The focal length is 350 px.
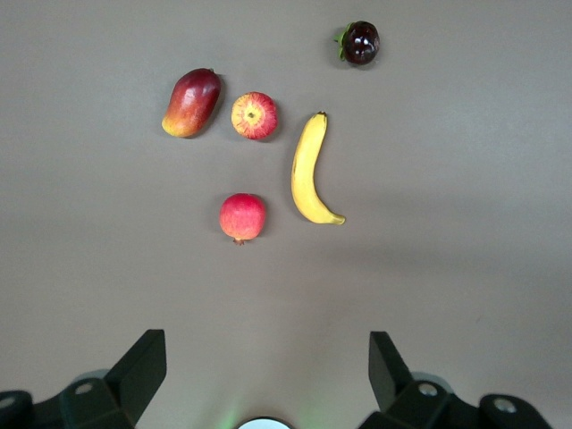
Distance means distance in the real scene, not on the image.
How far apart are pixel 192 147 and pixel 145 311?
13.06 inches

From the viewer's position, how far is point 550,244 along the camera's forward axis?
2.031 feet

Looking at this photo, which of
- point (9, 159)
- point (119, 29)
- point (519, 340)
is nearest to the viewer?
point (119, 29)

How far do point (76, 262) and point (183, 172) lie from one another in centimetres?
27.6

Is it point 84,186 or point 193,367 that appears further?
point 193,367

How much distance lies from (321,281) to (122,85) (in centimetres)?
49.1

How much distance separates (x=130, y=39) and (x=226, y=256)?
404 millimetres

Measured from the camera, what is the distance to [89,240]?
646mm

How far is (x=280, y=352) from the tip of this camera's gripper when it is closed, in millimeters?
556

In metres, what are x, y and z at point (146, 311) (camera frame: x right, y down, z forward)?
(-0.279, 0.182, 0.673)

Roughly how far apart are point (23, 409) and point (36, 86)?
0.67 meters

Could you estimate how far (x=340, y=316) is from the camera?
2.169ft

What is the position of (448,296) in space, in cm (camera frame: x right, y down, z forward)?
(29.8, 14.6, 64.6)

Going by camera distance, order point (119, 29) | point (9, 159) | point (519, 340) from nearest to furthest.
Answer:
point (119, 29) → point (9, 159) → point (519, 340)

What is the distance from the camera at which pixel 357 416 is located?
0.71m

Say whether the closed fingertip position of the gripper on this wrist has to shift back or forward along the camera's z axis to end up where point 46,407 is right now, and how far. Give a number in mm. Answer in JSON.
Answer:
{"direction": "back", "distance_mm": 61}

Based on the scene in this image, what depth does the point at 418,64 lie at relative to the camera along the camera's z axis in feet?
1.85

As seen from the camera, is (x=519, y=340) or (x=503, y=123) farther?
(x=519, y=340)

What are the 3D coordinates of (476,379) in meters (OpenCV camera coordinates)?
(0.373, 0.320, 0.681)

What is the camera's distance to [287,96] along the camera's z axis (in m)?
0.58

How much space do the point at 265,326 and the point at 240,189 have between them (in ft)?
0.88

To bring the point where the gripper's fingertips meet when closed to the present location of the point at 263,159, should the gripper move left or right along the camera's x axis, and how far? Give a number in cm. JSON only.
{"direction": "left", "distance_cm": 3.4}

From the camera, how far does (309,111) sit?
0.59 meters

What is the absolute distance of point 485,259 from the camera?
62.9cm

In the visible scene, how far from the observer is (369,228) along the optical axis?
0.62 m

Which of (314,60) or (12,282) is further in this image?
(12,282)

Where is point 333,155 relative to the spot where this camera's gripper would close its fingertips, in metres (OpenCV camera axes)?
(0.088, -0.172, 0.435)
